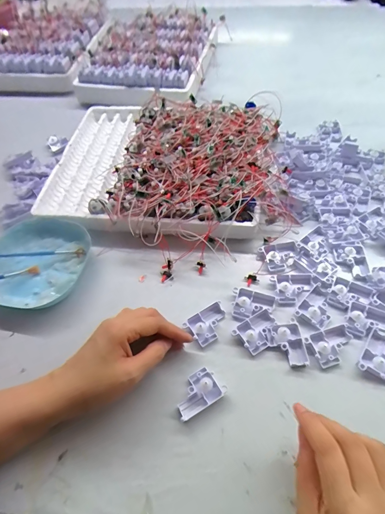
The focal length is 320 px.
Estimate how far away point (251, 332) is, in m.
0.348
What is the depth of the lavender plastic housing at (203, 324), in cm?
36.3
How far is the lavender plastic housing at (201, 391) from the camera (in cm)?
32.1
